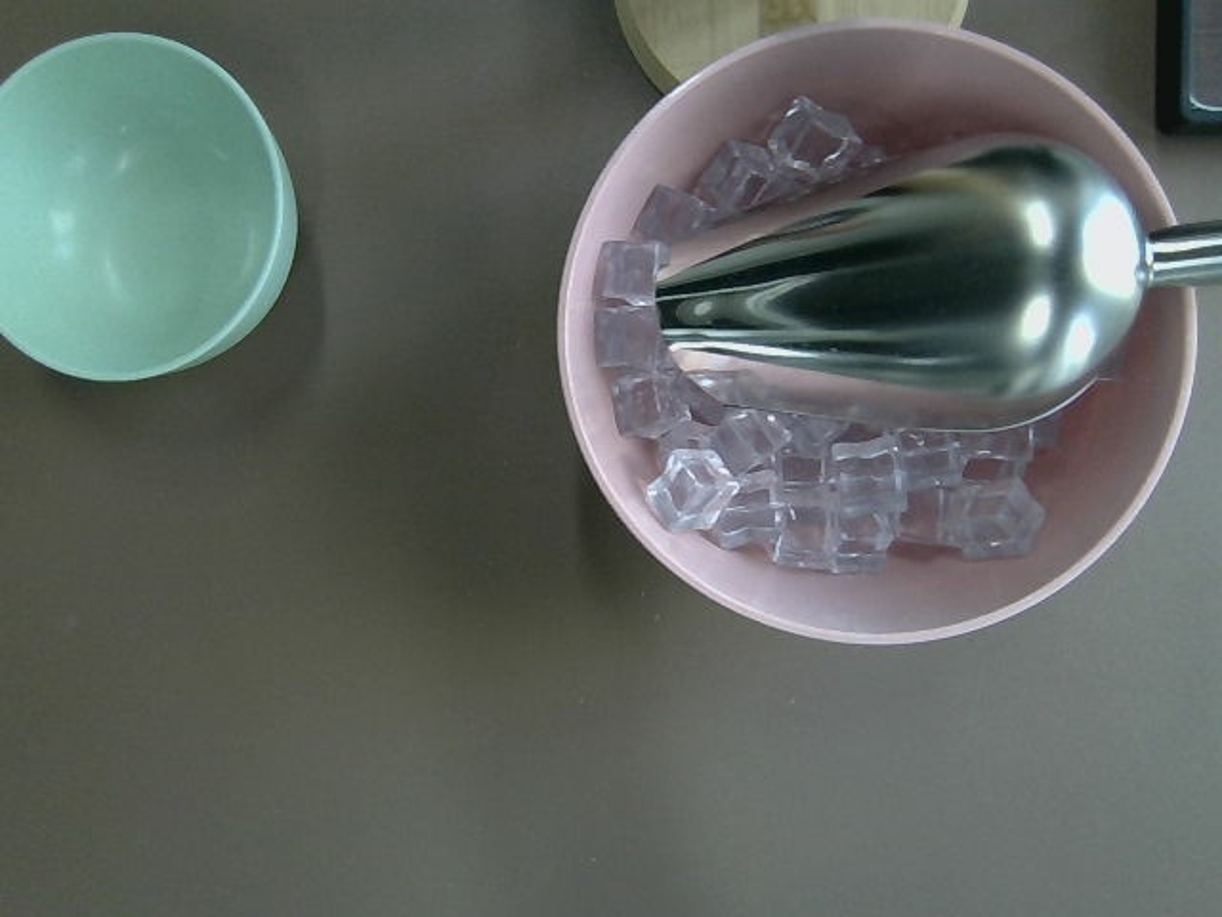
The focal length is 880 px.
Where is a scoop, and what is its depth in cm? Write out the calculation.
Pixel: (961, 285)
Endpoints: (905, 157), (986, 428)
Size in the image = √((986 − 905)² + (428 − 157)²) = 283 px
Real size ≈ 9.1 cm
Depth = focal length × real size ÷ size in the image = 880 × 9.1 ÷ 283 = 28.3 cm
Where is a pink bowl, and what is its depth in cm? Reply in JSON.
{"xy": [913, 85], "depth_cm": 29.8}
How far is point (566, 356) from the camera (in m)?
0.284
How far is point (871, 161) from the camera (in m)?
0.317
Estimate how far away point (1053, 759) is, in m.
0.367
